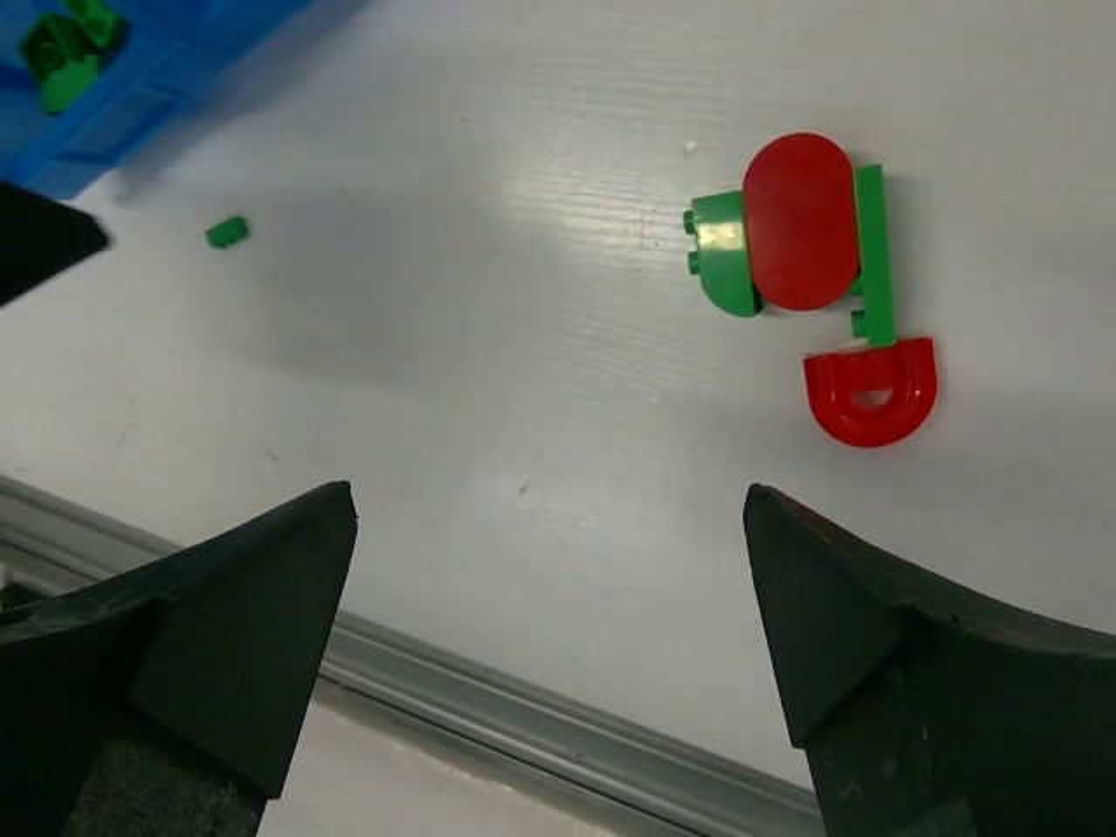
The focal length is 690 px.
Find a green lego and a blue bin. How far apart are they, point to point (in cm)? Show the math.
Green lego: pixel (715, 217), depth ~ 25.8 cm
Blue bin: pixel (183, 42), depth ~ 30.3 cm
Offset across the image ~ 24.6 cm
Depth offset = 30.3 - 25.8 = 4.5 cm
Total distance = sqrt(offset across the image**2 + depth offset**2) = sqrt(24.6**2 + 4.5**2) = 25.0 cm
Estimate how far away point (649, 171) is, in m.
0.294
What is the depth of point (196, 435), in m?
0.425
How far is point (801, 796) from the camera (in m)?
0.328
